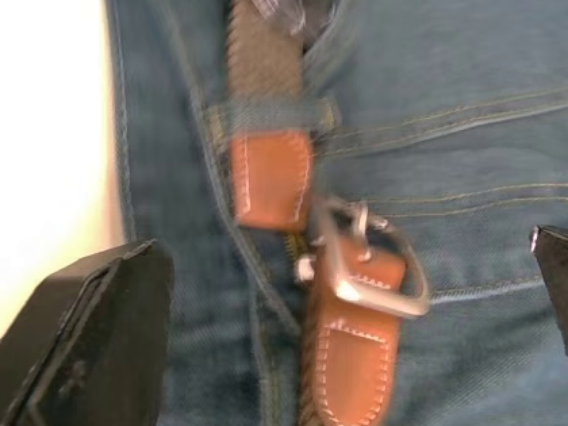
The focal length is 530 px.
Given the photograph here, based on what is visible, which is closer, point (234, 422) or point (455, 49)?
point (234, 422)

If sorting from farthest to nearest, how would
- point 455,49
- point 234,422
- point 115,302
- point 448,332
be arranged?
point 455,49 > point 448,332 > point 234,422 > point 115,302

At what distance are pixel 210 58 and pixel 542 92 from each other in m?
0.159

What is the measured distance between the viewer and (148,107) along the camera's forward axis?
6.69 inches

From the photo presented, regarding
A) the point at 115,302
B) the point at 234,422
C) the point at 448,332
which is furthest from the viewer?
the point at 448,332

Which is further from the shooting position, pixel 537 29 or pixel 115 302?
pixel 537 29

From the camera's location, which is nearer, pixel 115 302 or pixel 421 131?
pixel 115 302

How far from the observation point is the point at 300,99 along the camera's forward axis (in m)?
0.170

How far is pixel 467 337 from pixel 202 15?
14.1 centimetres

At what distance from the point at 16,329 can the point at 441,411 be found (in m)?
0.143

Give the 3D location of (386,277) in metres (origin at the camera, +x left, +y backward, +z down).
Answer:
(-0.028, -0.144, 0.018)

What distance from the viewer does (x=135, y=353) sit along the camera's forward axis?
81 millimetres

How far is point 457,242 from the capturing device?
192mm

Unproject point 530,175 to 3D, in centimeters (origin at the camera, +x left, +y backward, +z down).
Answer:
(-10.2, -21.4, -1.6)

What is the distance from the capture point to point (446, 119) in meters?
0.214

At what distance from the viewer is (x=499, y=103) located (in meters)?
0.227

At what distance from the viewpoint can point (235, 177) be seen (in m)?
0.156

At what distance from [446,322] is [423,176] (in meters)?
0.055

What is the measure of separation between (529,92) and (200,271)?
174 mm

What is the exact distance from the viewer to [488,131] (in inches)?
8.55

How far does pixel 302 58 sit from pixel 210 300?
0.313 feet

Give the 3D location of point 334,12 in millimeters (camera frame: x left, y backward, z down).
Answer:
(-20, -209, -79)

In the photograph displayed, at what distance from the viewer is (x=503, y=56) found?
0.239 m
